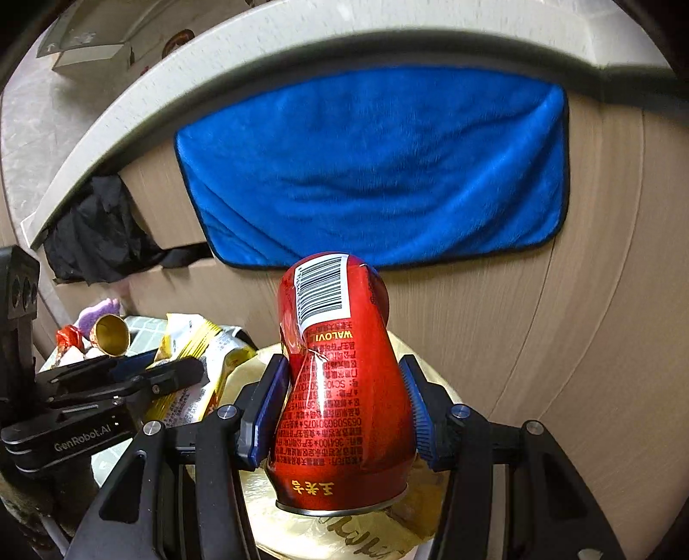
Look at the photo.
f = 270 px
Question: So how far away from us is the dented red can at pixel column 340, row 388 in this picture?
(A) 0.077 m
(B) 0.040 m
(C) 0.021 m
Answer: (A)

Question: From where this photo was taken, how far away is the surface at column 314, row 138?
(A) 0.053 m
(B) 0.181 m
(C) 0.334 m
(D) 0.098 m
Answer: (B)

Question: Would you say the surface at column 198, row 300 or the surface at column 283, row 393 is farther from the camera?
(A) the surface at column 283, row 393
(B) the surface at column 198, row 300
Answer: (B)

Question: quick check: the surface at column 359, row 312 or the surface at column 429, row 507 closer to cam?
(A) the surface at column 429, row 507
(B) the surface at column 359, row 312
Answer: (B)

Question: Could you estimate how far the surface at column 450, row 410 is from the camera?
(A) 0.033 m
(B) 0.326 m
(C) 0.151 m
(D) 0.070 m
Answer: (D)

Question: Please compute the straight-line distance between the surface at column 359, row 312 and the dented red can at pixel column 340, row 388.
(A) 0.026 m
(B) 0.049 m
Answer: (A)

Question: Tell me how far into the scene the surface at column 287, row 237 sits, measured from the camera.
(A) 0.117 m
(B) 0.234 m
Answer: (B)

